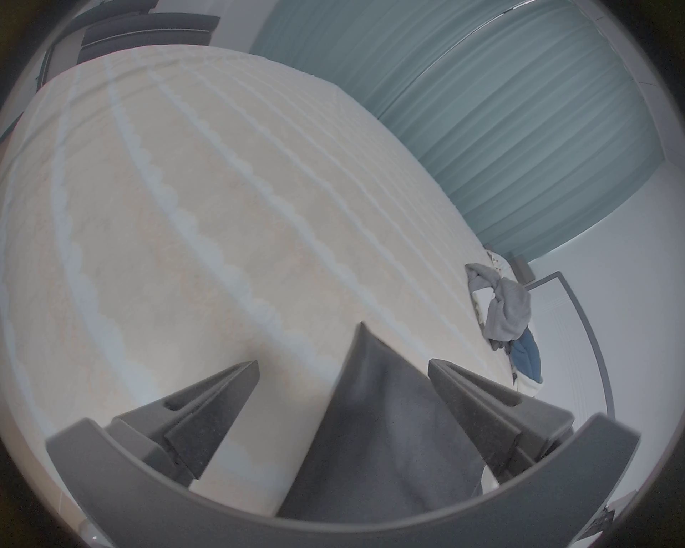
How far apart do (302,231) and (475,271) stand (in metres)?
0.50

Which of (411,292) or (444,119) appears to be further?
(444,119)

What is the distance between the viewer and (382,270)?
0.21 metres

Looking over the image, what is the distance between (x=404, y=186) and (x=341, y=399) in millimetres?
474

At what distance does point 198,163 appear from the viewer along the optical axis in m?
0.12

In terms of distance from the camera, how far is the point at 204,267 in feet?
0.33

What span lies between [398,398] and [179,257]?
0.599 feet

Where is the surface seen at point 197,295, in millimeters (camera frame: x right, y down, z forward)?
(-83, 12, 90)

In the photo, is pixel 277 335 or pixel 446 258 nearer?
pixel 277 335

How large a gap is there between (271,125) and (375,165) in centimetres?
23.3

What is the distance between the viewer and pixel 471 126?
86.6 cm

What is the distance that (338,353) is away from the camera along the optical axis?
0.13m

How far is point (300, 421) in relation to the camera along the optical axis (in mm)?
93

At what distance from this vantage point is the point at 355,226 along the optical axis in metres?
0.21

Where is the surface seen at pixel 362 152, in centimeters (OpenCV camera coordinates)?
(4.7, -26.9, 35.9)

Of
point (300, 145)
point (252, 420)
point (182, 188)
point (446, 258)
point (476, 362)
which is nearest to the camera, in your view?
point (252, 420)

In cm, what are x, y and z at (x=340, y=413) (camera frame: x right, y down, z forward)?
(0.0, 8.4, 9.6)

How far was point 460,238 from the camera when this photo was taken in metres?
0.61

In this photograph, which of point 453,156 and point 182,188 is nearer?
point 182,188

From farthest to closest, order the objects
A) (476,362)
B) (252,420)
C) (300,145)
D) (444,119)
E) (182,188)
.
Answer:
(444,119), (476,362), (300,145), (182,188), (252,420)

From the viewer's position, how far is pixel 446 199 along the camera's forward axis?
2.759ft

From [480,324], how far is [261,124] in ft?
1.81

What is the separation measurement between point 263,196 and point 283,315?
10.6cm
